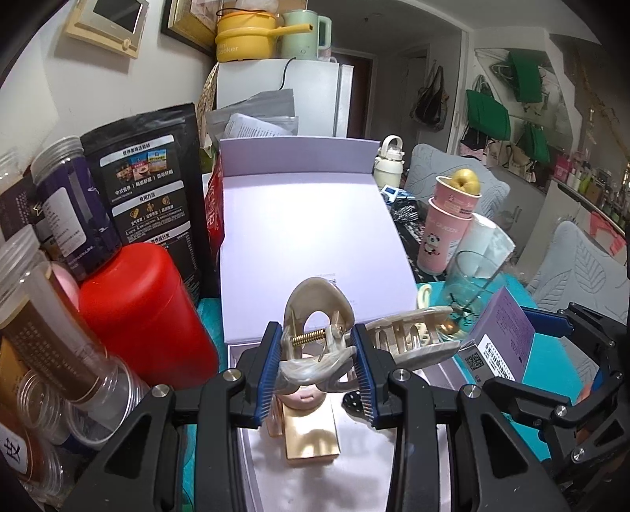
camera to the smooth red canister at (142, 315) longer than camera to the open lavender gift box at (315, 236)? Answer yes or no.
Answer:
No.
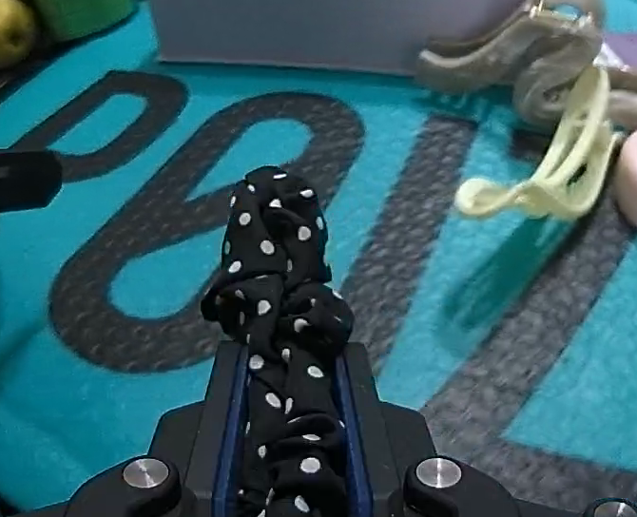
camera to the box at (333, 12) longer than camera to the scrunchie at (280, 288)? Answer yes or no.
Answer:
Yes.
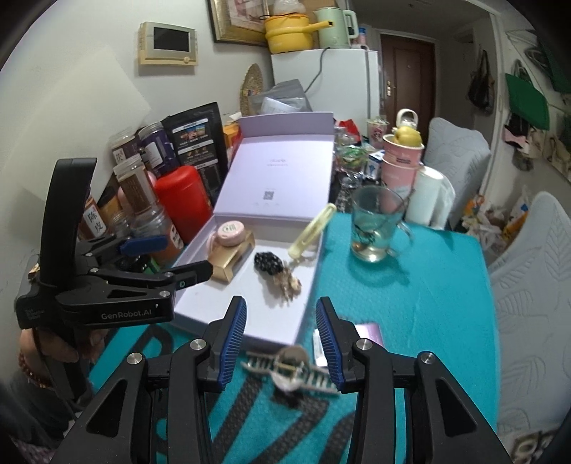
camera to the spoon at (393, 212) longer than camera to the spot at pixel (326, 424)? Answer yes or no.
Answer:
Yes.
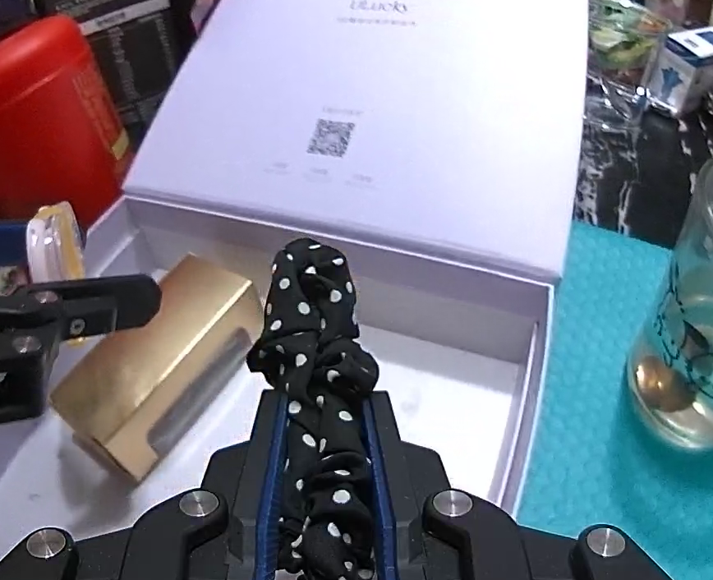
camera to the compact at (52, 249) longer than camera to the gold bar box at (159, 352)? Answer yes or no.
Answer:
No.
